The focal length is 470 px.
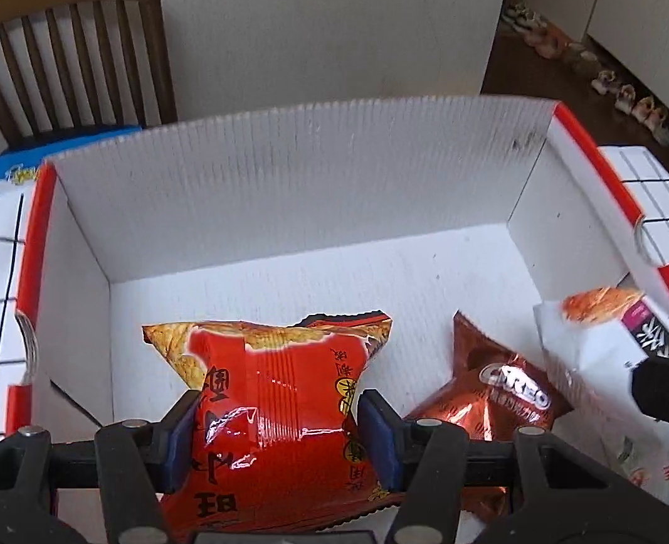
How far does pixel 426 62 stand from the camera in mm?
1053

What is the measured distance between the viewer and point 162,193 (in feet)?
0.73

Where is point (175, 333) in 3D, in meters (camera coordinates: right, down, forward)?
(-0.050, 0.019, 0.142)

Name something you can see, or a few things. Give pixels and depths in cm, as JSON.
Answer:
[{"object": "brown Oreo packet", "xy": [493, 391], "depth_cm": 19.9}, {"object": "red snack bag", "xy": [274, 366], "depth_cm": 13.0}, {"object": "white cardboard box", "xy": [286, 171], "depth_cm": 23.4}, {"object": "wooden chair", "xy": [67, 46], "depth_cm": 73.1}]

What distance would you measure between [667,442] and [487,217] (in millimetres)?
206

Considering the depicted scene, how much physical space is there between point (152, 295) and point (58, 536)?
227 mm

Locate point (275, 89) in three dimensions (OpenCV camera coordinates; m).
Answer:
(-0.126, -0.414, 1.003)

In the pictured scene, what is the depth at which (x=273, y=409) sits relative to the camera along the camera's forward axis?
12.3cm

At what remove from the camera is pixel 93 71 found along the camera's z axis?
0.78 meters

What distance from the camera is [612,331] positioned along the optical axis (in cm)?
17.1

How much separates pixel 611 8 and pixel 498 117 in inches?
89.50

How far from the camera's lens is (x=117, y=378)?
0.768 ft

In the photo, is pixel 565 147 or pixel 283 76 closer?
pixel 565 147

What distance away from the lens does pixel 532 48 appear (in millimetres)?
2087

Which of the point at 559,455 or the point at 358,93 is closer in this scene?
the point at 559,455

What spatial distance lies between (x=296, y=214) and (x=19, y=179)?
73.5 centimetres

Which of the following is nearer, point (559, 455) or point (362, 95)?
point (559, 455)

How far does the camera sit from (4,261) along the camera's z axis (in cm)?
26.8
